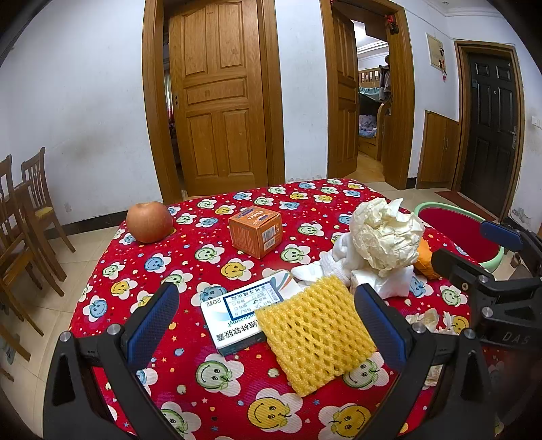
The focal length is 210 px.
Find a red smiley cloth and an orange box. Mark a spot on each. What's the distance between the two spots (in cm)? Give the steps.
Red smiley cloth: pixel (127, 269), depth ≈ 23.2 cm
Orange box: pixel (256, 228), depth ≈ 22.7 cm
Offset across the image ≈ 18.9 cm
Depth offset = 23.2 - 22.7 = 0.5 cm
Total distance = √(offset across the image² + depth offset²) = √(18.9² + 0.5²) = 18.9 cm
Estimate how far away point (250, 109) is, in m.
1.482
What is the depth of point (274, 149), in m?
1.474
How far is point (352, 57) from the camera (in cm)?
159.8
